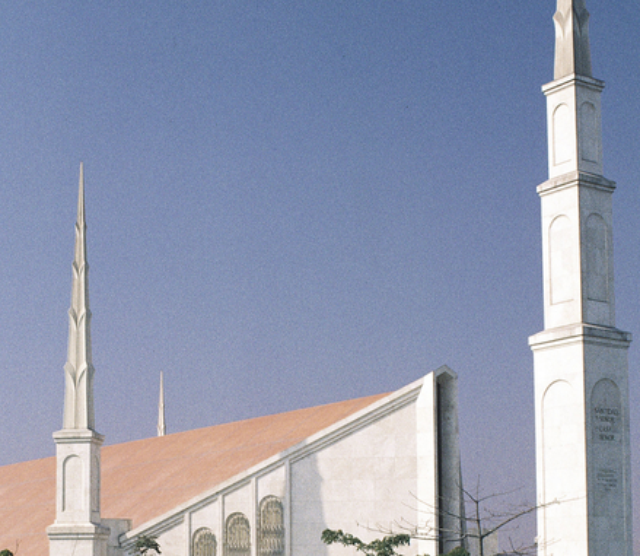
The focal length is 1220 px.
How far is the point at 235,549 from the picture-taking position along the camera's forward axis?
1727 inches

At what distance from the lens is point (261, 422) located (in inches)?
2063

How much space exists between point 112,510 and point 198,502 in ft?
21.3

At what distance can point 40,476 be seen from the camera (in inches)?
2504

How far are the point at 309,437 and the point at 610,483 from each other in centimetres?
1336

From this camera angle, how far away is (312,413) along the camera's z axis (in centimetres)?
4857

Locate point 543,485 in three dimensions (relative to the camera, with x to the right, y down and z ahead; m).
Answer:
(6.14, 5.72, 34.18)

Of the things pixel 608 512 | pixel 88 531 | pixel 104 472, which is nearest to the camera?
pixel 608 512

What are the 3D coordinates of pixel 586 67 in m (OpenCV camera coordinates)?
(7.70, -6.08, 35.56)

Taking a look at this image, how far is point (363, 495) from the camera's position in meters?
43.5

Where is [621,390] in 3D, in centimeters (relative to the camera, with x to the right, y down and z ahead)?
(831, 310, 3424)

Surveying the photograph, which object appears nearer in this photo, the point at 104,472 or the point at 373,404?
the point at 373,404

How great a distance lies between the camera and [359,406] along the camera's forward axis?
149 ft

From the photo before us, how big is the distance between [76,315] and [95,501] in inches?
257

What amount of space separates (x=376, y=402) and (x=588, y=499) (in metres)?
12.2

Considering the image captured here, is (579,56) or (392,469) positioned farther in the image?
(392,469)

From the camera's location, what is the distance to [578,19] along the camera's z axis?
35.6 metres

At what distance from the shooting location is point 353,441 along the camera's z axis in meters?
43.9

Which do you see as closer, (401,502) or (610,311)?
(610,311)

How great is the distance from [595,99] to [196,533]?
67.7 feet

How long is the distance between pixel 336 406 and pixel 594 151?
1670cm

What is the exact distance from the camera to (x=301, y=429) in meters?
47.1

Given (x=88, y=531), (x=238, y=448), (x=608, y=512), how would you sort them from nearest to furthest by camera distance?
1. (x=608, y=512)
2. (x=88, y=531)
3. (x=238, y=448)
